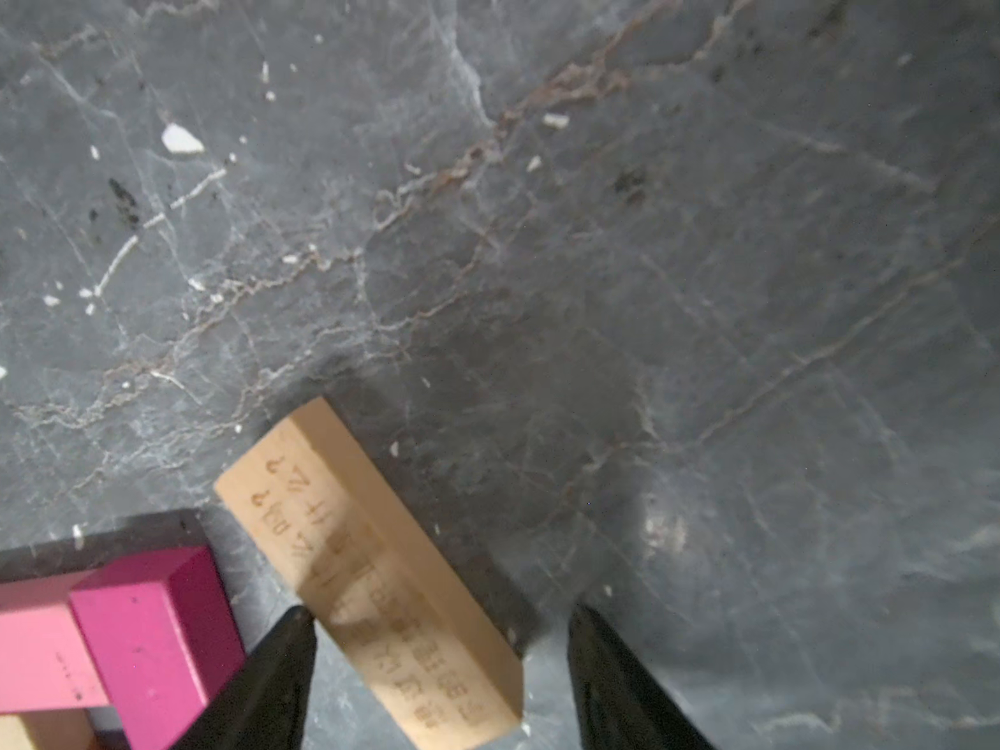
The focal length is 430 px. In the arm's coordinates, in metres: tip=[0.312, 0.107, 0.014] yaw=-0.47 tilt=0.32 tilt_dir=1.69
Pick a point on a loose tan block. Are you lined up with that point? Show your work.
Loose tan block: pixel (372, 562)
Spot straight below the gripper: (449, 627)
Offset right in the picture ≈ -0.014 m
Offset up in the picture ≈ 0.019 m
Picture right, in the arm's axes = (cos(yaw), sin(yaw)) = (cos(-0.47), sin(-0.47)) = (0.892, -0.453)
Picture up, in the arm's axes = (-sin(yaw), cos(yaw)) = (0.453, 0.892)
Move = offset right × picture right + offset up × picture up = -0.014 × (0.892, -0.453) + 0.019 × (0.453, 0.892) = (-0.004, 0.023) m
Target = tip + move = (0.312, 0.107) + (-0.004, 0.023) = (0.308, 0.130) m
Length of the move = √((-0.004)² + 0.023²) = 0.023 m
Lined up (within 0.02 m)? 0.023 ≥ 0.02, so no
